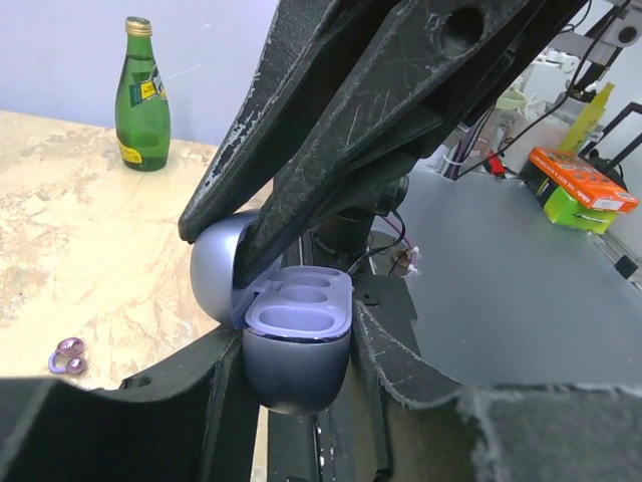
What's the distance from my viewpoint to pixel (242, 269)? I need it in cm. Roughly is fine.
10

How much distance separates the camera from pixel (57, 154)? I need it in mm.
526

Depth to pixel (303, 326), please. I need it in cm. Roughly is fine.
10

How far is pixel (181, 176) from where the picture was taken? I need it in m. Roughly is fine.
0.56

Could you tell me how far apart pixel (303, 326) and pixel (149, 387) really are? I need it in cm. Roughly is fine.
4

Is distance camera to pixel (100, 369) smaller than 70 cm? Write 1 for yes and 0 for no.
1

